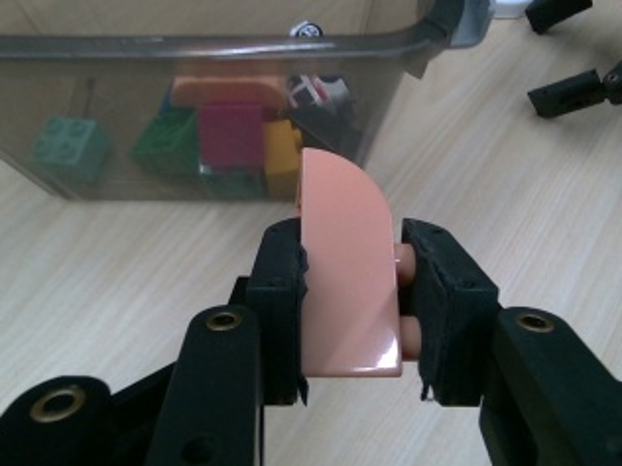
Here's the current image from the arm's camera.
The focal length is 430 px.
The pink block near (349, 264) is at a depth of 0.095 meters.
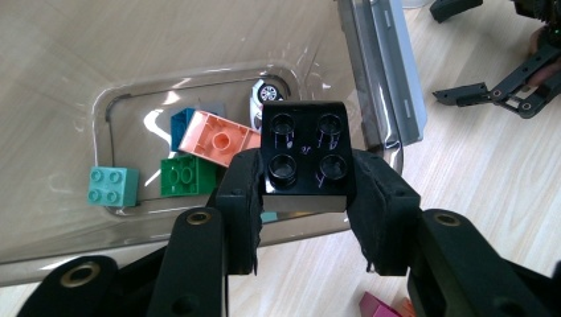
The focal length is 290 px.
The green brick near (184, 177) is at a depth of 0.234 meters.
